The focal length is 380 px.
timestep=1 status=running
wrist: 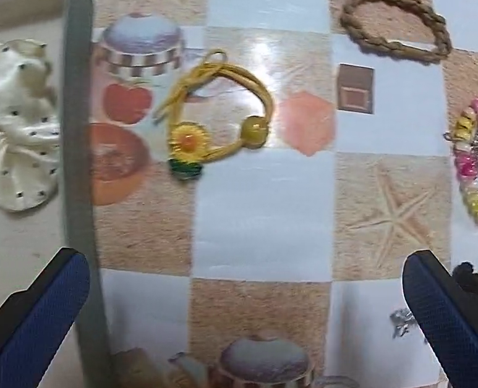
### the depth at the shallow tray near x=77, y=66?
167 millimeters

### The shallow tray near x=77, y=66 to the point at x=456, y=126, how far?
201 millimeters

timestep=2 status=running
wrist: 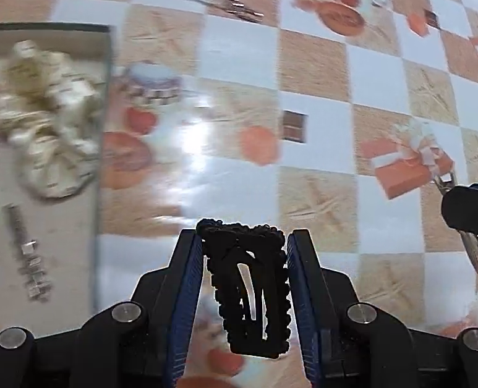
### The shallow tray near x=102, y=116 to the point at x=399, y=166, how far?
242 millimeters

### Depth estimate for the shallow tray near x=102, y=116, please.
230 millimeters

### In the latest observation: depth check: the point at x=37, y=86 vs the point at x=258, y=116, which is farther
the point at x=258, y=116

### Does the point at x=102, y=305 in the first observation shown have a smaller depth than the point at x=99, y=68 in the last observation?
yes

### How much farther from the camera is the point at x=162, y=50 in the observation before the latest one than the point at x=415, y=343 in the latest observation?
109 millimeters

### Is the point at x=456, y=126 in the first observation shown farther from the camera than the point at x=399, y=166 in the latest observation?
no

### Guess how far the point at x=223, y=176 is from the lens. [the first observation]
183 millimeters

